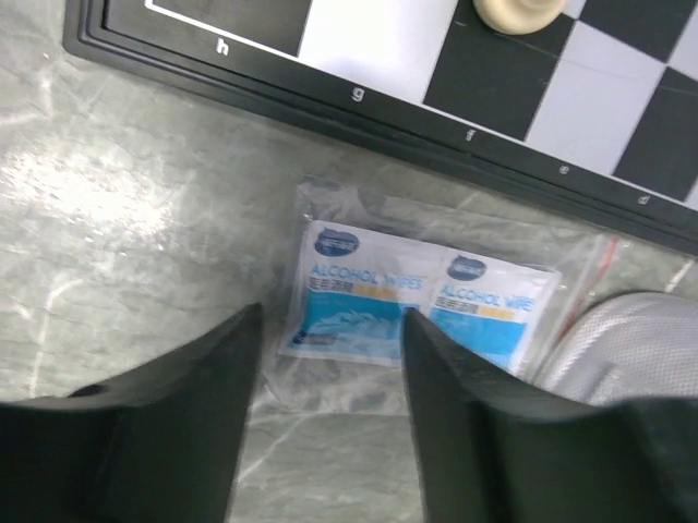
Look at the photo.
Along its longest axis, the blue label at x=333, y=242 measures 14 mm.
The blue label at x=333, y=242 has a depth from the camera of 140 mm.
